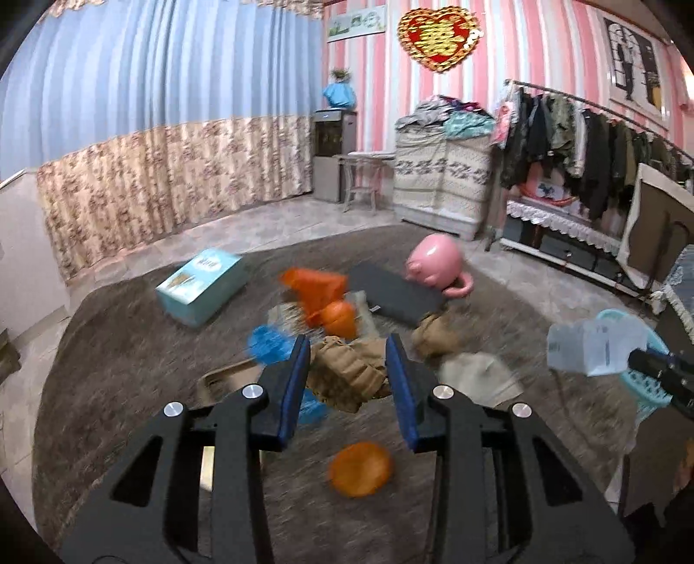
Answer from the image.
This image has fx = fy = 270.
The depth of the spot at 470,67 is 165.5 cm.
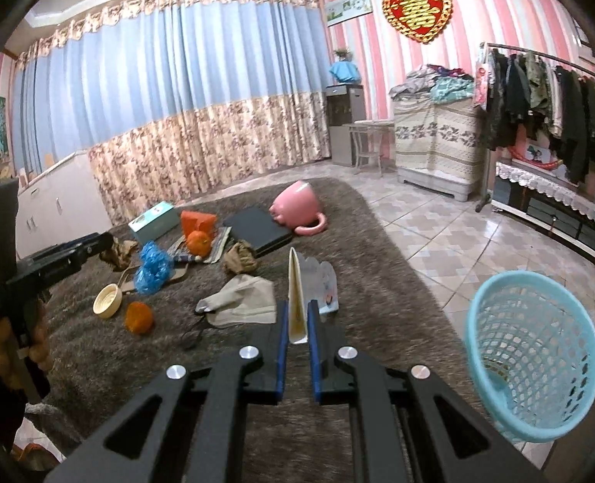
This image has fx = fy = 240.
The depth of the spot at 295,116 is 258.7 cm.
